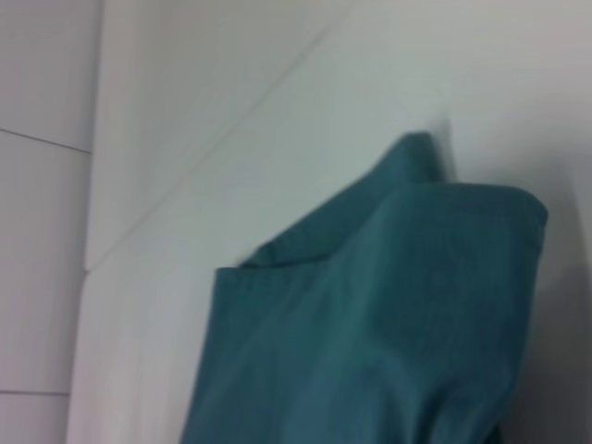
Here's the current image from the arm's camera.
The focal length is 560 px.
The range from the camera to the spot at pixel (548, 37) is 0.239 m.
The estimated depth of the spot at pixel (539, 180) from the camera is 0.231 m.
A straight line from the spot at pixel (539, 180) to the spot at pixel (168, 168) would be 0.457 m long.
The real-world distance between the spot at pixel (548, 37) and the spot at pixel (557, 323) is approximately 0.119 m.
In this image, the depth of the spot at pixel (168, 168) is roughly 0.616 m.
Relative to the camera, the spot at pixel (53, 167) sits at a depth of 0.918 m.
From the viewpoint of this photo, the spot at pixel (41, 29) is 0.973 m away.
In camera coordinates, the spot at pixel (557, 323) has a depth of 0.214 m.
